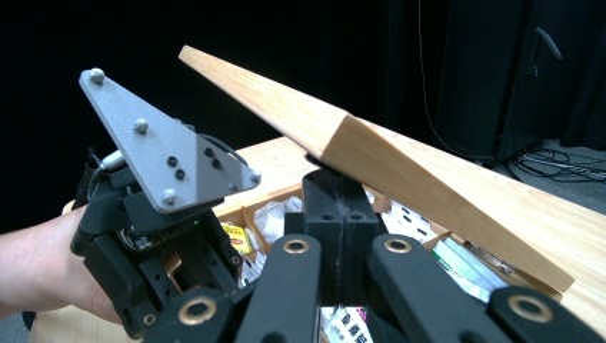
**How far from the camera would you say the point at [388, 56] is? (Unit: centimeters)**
141.0 cm

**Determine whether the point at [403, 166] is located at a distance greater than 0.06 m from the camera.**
yes

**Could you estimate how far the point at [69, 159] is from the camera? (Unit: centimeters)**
93.4 cm

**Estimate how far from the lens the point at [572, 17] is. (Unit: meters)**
1.484 m

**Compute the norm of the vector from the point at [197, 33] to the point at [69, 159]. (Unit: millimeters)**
554 mm

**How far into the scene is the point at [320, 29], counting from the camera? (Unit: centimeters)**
121.5 cm

